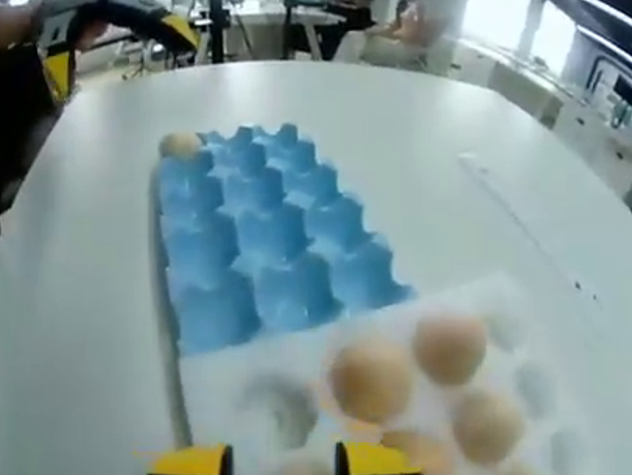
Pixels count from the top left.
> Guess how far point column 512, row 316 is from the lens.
19.8 cm
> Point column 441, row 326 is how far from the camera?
16.8 cm
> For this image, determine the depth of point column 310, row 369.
15.1 cm
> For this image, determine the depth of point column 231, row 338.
16.2 cm
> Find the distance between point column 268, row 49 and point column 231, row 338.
225.1 cm
